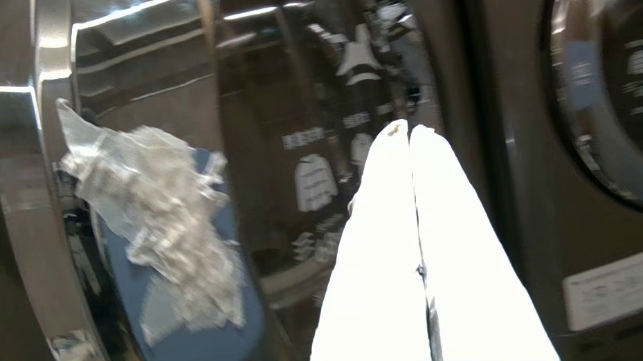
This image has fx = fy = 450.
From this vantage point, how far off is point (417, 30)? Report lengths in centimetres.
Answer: 56.6 cm
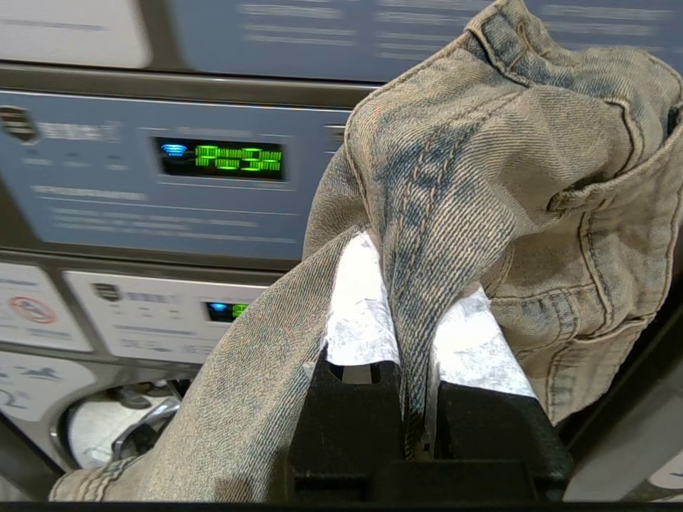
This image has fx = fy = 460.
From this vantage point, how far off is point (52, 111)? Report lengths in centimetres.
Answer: 23.8 cm
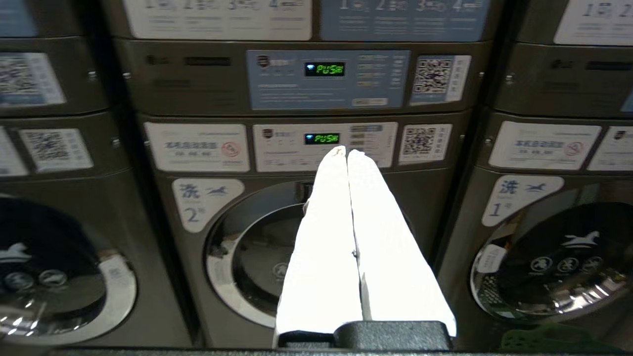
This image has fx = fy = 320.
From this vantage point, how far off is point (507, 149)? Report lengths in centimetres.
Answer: 68.1 cm
